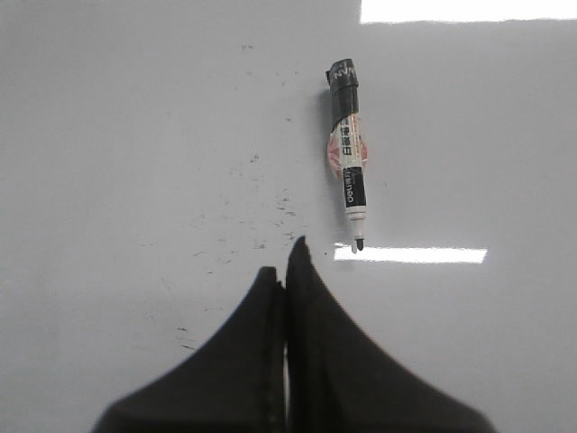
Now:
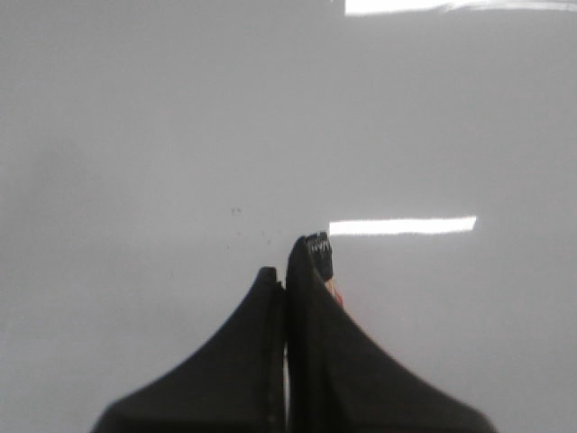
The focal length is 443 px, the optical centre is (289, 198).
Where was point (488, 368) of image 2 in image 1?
[543, 235]
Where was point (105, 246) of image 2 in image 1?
[100, 81]
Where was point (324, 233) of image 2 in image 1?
[352, 77]
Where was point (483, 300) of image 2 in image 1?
[538, 158]
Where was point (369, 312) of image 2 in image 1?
[401, 167]
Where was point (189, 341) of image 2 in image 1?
[189, 190]
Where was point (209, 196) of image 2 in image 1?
[222, 32]
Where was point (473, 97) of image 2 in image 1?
out of view
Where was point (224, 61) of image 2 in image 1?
out of view
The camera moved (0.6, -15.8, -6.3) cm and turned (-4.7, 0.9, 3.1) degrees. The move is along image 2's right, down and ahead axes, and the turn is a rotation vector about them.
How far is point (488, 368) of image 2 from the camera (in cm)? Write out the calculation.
In image 1: (543, 235)
Lens distortion: small
With the camera's turn undone = (543, 235) rotated by (4.7, -0.9, -3.1) degrees = (534, 185)
Parallax in y = 185 − 368 = -183 px
Pixels from centre = 185 − 198 = -13 px
Depth = (focal length × move down − pixels from centre × move ahead) ÷ parallax = (443 × (-15.8) − (-13) × (-6.3)) ÷ (-183) = (-6999.4 − 81.9) ÷ (-183) = -7081.3 ÷ (-183) = 38.7 cm
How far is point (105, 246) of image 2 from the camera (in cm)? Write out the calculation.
In image 1: (100, 81)
Lens distortion: small
With the camera's turn undone = (100, 81) rotated by (4.7, -0.9, -3.1) degrees = (80, 51)
Parallax in y = 51 − 246 = -195 px
Pixels from centre = 51 − 198 = -147 px
Depth = (focal length × move down − pixels from centre × move ahead) ÷ parallax = (443 × (-15.8) − (-147) × (-6.3)) ÷ (-195) = (-6999.4 − 926.1) ÷ (-195) = -7925.5 ÷ (-195) = 40.6 cm
